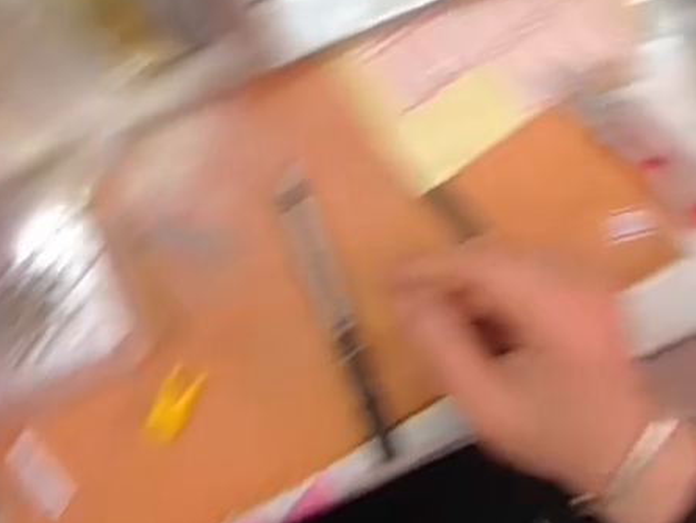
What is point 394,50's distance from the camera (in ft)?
1.375

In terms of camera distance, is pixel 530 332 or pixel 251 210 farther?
pixel 251 210

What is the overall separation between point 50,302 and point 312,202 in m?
0.126

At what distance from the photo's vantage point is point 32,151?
401mm

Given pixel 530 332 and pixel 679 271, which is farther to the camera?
pixel 679 271

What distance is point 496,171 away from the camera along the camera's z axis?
0.399 metres

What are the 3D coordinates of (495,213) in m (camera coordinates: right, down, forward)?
(0.065, -0.022, 0.400)

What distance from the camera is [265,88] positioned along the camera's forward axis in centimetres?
41.1

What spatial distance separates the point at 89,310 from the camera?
422 mm

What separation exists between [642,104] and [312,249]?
0.550 ft

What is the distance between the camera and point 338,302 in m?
0.421

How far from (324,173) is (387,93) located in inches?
1.88

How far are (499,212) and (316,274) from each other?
8.8 cm

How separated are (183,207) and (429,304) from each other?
0.404 feet

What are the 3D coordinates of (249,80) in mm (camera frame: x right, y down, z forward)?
(-45, -82, 409)

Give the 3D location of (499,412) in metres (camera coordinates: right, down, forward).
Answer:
(0.061, 0.059, 0.369)

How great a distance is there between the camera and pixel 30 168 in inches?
15.83

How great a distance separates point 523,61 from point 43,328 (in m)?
0.252

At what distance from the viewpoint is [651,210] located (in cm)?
41.1

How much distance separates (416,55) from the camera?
420 mm
